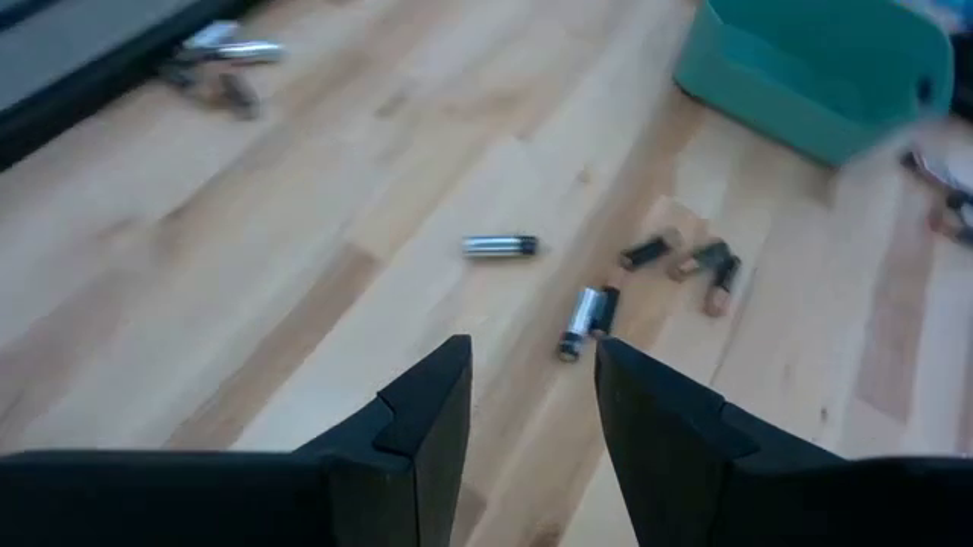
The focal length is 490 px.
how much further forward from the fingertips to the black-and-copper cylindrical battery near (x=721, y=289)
Something like 22.5 centimetres.
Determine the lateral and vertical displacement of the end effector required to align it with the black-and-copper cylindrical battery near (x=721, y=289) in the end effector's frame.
The alignment correction needed for the black-and-copper cylindrical battery near (x=721, y=289) in the gripper frame is 15.0 centimetres to the right and 6.9 centimetres down.
